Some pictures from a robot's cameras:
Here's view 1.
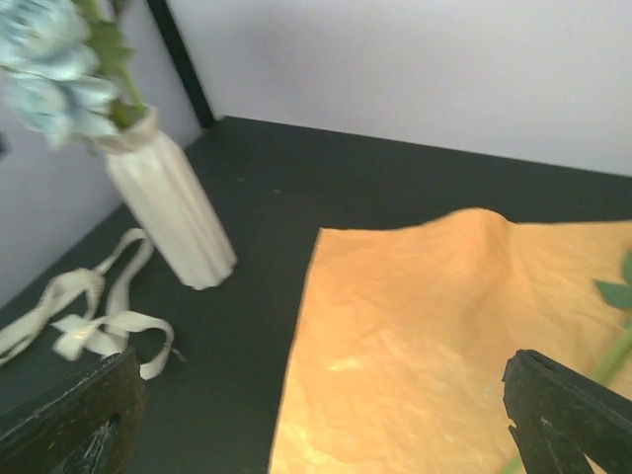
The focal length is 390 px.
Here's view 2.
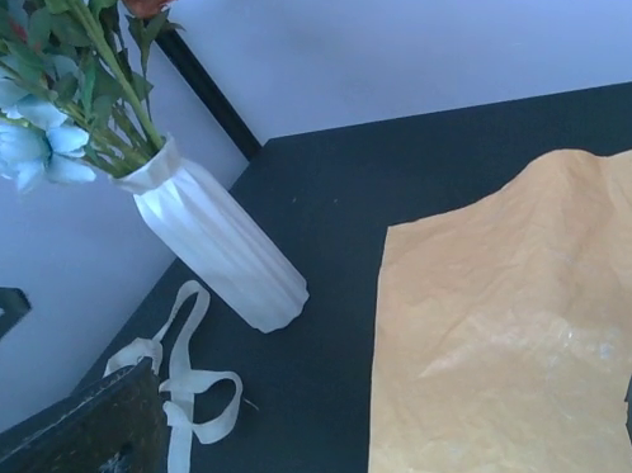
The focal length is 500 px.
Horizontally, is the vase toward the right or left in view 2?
left
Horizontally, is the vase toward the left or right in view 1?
left
